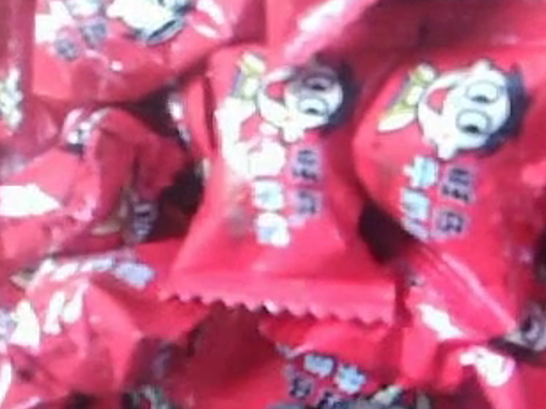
**How distant is point (59, 301) from point (84, 146) (m)? Leave out the unit.**
0.023

**Is point (84, 146) or is point (433, 151) the farther one from the camera?**
point (84, 146)

**Give the depth of point (39, 160) relative to the camera. Give it in m. Leave out the unit.**
0.130

**Where along the depth axis is point (210, 243), counting from the camera (m)? Leave out the unit.**
0.114

**Find the depth of point (59, 301). Give it in m. Leave out the unit.**
0.118

**how far away is point (176, 250) from the camera in this shot
Give it in m. Leave out the unit.**
0.120

**I want to know how far point (328, 38) is from the camera. Give it in m. Leave out the unit.**
0.103

